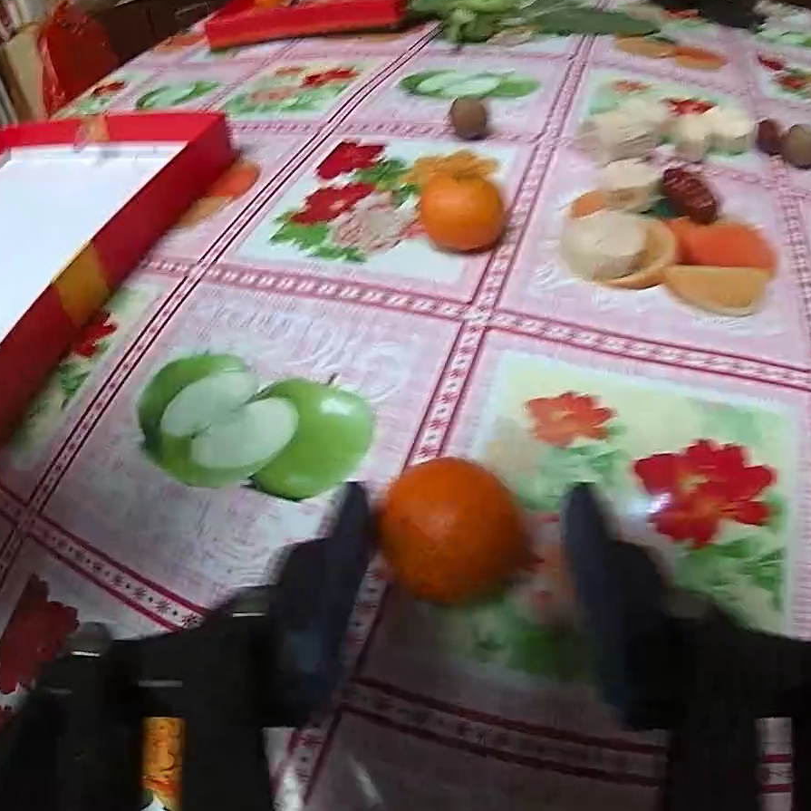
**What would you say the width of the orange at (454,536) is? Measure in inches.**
About 1.2 in

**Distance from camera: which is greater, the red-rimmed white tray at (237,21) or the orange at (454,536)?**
The red-rimmed white tray

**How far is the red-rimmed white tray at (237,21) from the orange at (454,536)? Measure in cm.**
About 48.8 cm

